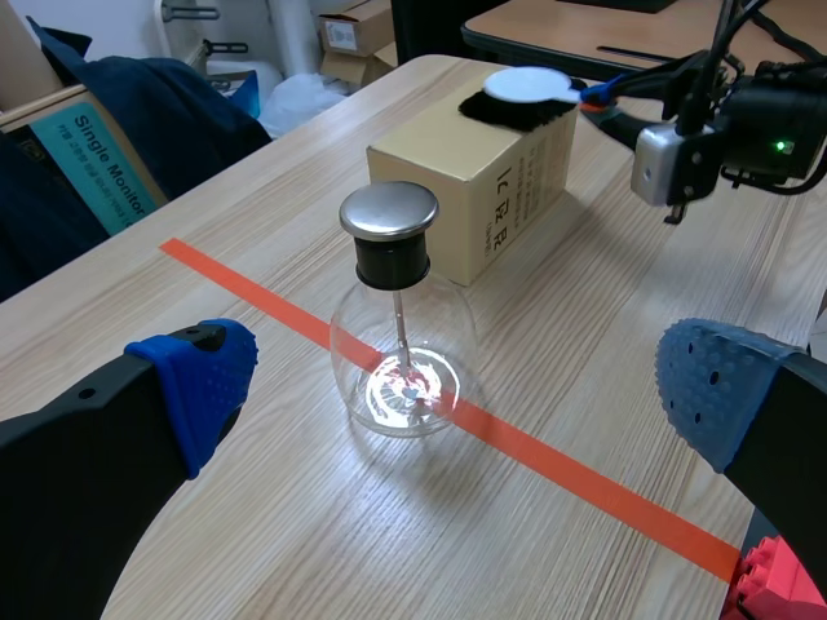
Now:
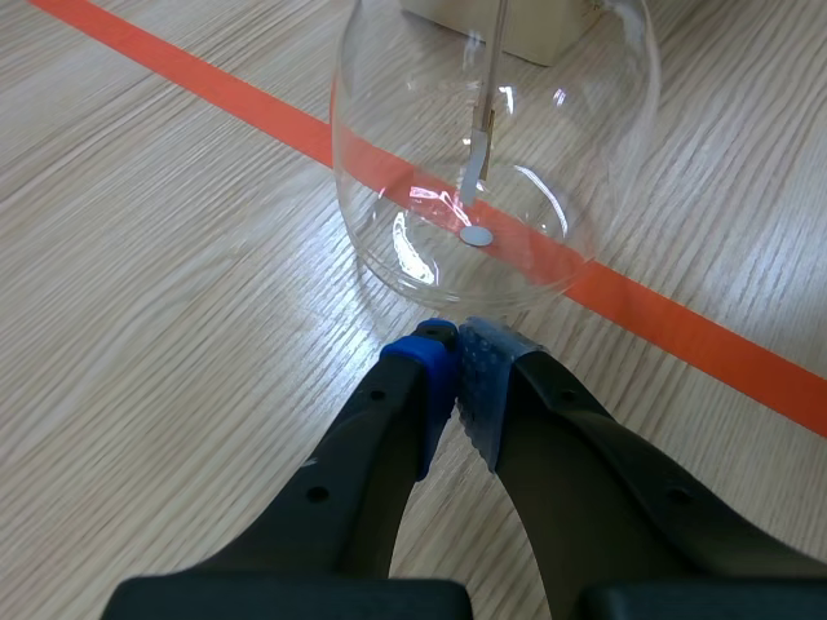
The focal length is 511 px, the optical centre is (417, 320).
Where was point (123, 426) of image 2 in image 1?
[227, 497]
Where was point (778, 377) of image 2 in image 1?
[564, 468]
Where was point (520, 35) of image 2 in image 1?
[447, 272]
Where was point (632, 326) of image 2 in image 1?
[490, 441]
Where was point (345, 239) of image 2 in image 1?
[341, 399]
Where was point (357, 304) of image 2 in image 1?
[347, 433]
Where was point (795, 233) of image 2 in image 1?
[590, 386]
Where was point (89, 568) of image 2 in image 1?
[212, 565]
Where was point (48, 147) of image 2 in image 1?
hidden
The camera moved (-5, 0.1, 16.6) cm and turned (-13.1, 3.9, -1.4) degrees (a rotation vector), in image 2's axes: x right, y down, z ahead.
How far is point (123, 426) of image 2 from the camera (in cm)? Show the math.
Same point in image 1: (227, 497)
Lens distortion: small
Without the rotation = (227, 497) rotated by (13.1, -3.9, 1.4) degrees = (194, 372)
Shift in x = 194 − 123 = 71 px
Pixels from centre = 194 − 417 = -223 px
Depth = (focal length × move right − pixels from centre × move ahead) / shift = (511 × (-5) − (-223) × 16.6) / 71 = (-2555 − (-3701.8)) / 71 = 1146.8 / 71 = 16.2 cm
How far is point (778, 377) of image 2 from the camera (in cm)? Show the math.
Same point in image 1: (564, 468)
Lens distortion: small
Without the rotation = (564, 468) rotated by (13.1, -3.9, 1.4) degrees = (520, 349)
Shift in x = 520 − 778 = -258 px
Pixels from centre = 520 − 417 = 103 px
Depth = (focal length × move right − pixels from centre × move ahead) / shift = (511 × (-5) − 103 × 16.6) / (-258) = (-2555 − 1709.8) / (-258) = -4264.8 / (-258) = 16.5 cm
